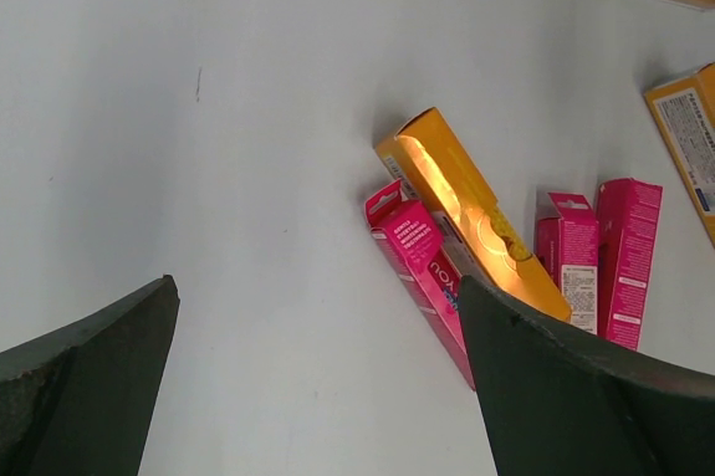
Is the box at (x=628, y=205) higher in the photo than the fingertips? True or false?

True

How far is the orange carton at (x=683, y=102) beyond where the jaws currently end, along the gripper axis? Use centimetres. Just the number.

26.9

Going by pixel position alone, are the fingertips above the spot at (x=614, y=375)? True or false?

True

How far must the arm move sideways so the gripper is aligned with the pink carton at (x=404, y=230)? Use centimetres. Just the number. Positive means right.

6.2

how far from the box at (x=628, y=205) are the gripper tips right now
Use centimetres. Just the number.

35.4

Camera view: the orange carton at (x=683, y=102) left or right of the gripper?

right

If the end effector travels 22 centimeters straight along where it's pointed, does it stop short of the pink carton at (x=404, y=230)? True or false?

False

